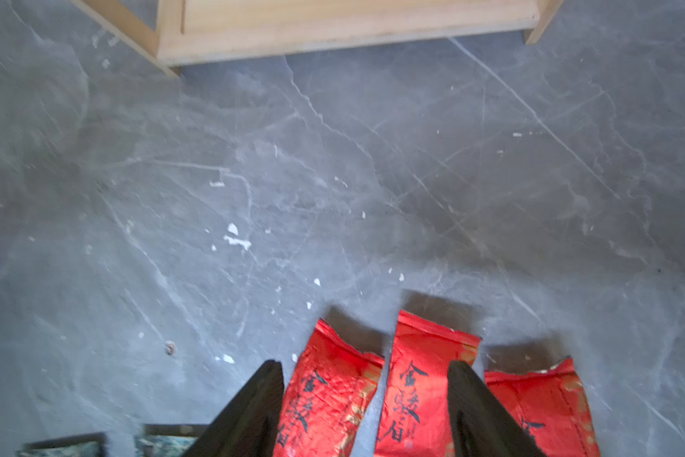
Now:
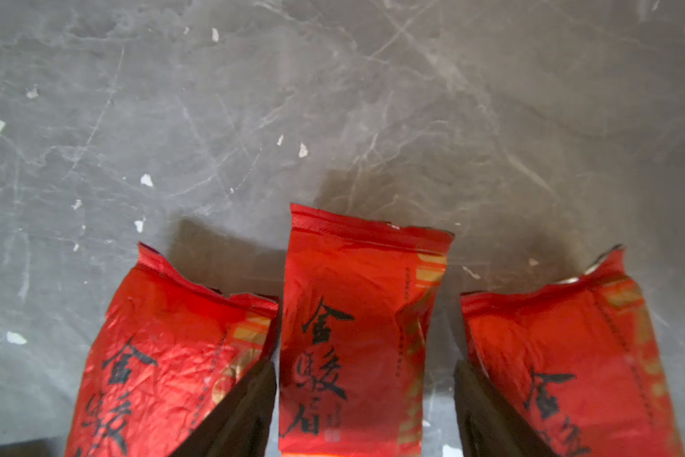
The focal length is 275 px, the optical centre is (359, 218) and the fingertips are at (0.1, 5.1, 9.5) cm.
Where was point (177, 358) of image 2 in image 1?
[337, 382]
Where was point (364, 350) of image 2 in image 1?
[432, 394]
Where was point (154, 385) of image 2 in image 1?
[325, 395]
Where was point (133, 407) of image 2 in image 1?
[313, 405]
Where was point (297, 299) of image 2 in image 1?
[399, 360]
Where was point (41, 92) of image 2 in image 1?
[272, 231]
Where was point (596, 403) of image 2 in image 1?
[555, 442]
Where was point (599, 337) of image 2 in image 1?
[558, 405]
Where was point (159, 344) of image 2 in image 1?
[328, 373]
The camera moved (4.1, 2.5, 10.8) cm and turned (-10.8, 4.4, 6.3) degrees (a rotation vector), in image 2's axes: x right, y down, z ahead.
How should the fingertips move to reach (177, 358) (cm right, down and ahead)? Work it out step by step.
Match in image 1: (337, 382)
Lens distortion: small
Corrected for the turn = (337, 382) rotated by (10.8, -4.4, -6.3) degrees = (332, 321)
Disparity in x = 332 - 177 = 155 px
Pixels from centre = 332 - 359 = -27 px
Depth = (focal length * move right - pixels from centre * move ahead) / disparity = (275 * 4.1 - (-27) * 10.8) / 155 = (1127.5 - (-291.6)) / 155 = 1419.1 / 155 = 9.2 cm
Right of the camera: about -6.1 cm
Down from the camera: about 4.4 cm
From the fingertips = (right, down, depth) - fingertips = (-6.1, 4.4, 9.2) - (0.1, 5.1, 9.5) = (-6.2, -0.7, -0.3) cm
If I closed now, would that point be between the fingertips? no
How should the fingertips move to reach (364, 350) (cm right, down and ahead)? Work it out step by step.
Match in image 1: (432, 394)
Lens distortion: small
Corrected for the turn = (432, 394) rotated by (10.8, -4.4, -6.3) degrees = (418, 319)
Disparity in x = 418 - 364 = 54 px
Pixels from centre = 418 - 359 = 59 px
Depth = (focal length * move right - pixels from centre * move ahead) / disparity = (275 * 4.1 - 59 * 10.8) / 54 = (1127.5 - 637.2) / 54 = 490.3 / 54 = 9.1 cm
Right of the camera: about 0.2 cm
Down from the camera: about 4.1 cm
From the fingertips = (right, down, depth) - fingertips = (0.2, 4.1, 9.1) - (0.1, 5.1, 9.5) = (0.1, -1.0, -0.4) cm
If I closed now, would that point be between the fingertips? maybe
